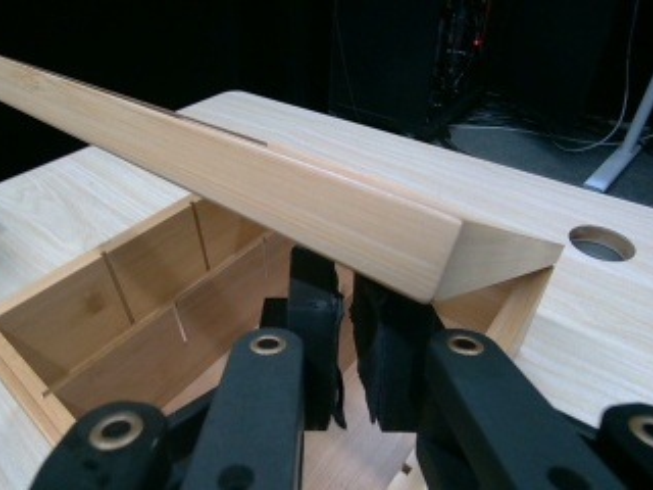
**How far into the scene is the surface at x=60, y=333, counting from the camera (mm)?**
roughly 260 mm

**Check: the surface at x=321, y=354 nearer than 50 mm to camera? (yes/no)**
no

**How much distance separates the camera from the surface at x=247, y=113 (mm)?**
roughly 620 mm

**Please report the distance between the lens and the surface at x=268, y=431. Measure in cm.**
roughly 5.3 cm

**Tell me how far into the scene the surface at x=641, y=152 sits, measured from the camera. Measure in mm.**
roughly 1698 mm

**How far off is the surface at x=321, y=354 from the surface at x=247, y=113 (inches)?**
roughly 23.2 in

